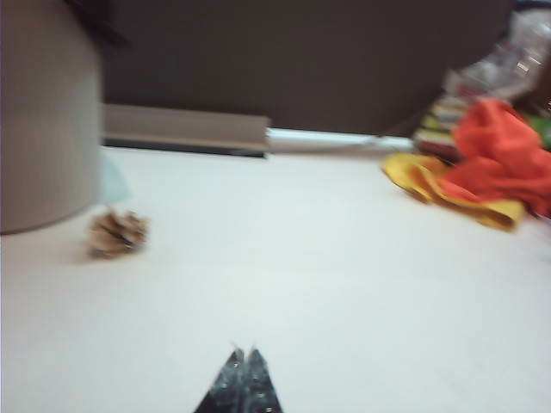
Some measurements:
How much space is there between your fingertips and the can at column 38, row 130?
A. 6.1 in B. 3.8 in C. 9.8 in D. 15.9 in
D. 15.9 in

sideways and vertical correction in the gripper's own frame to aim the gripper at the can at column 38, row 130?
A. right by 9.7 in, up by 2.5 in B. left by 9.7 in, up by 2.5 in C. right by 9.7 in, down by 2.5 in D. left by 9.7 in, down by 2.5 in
D. left by 9.7 in, down by 2.5 in

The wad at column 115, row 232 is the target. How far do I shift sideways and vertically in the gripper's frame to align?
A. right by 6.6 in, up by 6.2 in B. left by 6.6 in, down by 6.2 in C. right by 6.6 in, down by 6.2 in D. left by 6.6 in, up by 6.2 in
B. left by 6.6 in, down by 6.2 in

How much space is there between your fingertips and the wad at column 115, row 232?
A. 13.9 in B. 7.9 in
A. 13.9 in

